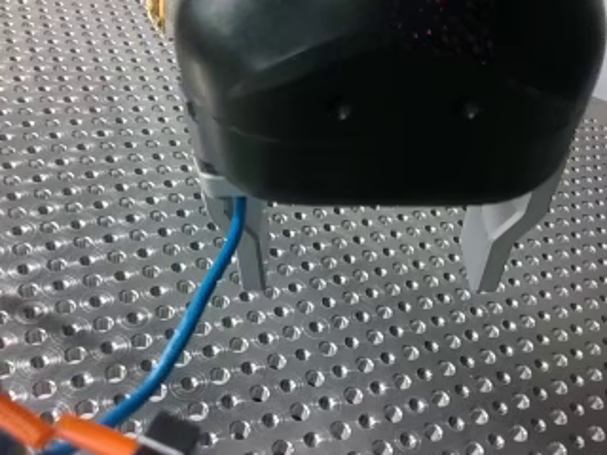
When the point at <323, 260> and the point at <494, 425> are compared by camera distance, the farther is the point at <323, 260>.
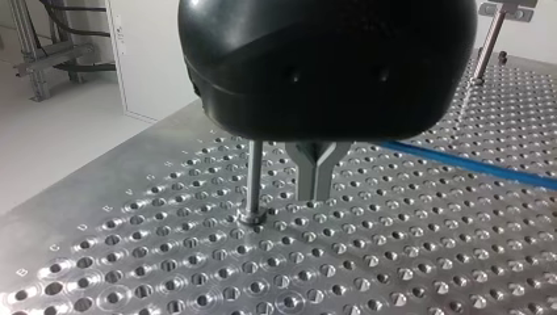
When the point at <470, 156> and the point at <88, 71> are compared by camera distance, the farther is the point at <88, 71>.
